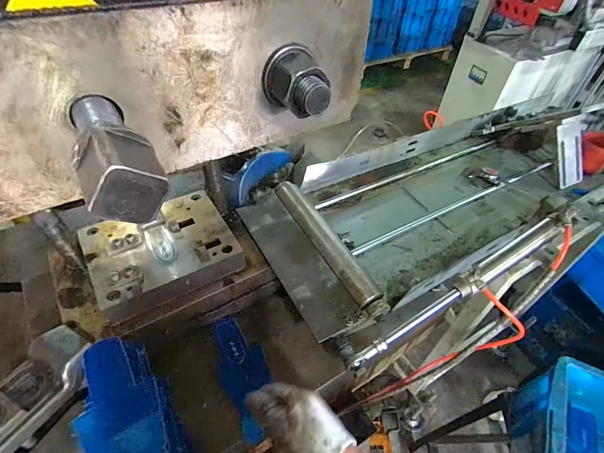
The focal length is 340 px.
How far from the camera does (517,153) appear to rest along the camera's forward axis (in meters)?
0.841

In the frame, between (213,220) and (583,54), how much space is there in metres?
1.981

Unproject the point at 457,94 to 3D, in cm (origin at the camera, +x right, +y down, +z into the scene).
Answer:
(76.6, -63.6, 164.7)

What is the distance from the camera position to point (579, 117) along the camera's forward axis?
0.700m

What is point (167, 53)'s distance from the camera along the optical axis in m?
0.209

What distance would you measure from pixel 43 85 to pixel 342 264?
1.426ft

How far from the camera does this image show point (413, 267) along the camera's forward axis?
1.958 ft

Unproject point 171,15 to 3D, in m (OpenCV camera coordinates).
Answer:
(-0.069, -0.113, 0.199)

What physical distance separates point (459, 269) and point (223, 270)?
403 millimetres

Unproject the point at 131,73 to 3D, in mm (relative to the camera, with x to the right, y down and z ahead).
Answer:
(-95, -86, 208)

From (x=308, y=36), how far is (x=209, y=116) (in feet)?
0.291

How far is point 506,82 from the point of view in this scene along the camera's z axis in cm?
142.2

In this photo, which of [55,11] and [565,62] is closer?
[55,11]

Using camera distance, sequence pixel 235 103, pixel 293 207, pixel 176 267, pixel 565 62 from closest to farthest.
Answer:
pixel 235 103 → pixel 176 267 → pixel 293 207 → pixel 565 62

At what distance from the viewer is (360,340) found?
1.802 ft

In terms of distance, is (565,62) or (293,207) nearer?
(293,207)

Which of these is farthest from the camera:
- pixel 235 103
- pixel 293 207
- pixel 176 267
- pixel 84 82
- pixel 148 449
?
pixel 293 207

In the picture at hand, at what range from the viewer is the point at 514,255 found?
484 mm

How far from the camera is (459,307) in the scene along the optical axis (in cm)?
75.7

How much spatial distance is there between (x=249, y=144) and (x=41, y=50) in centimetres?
13.1

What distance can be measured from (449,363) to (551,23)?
1345mm

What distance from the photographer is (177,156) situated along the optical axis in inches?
10.01

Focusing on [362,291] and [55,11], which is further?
[362,291]
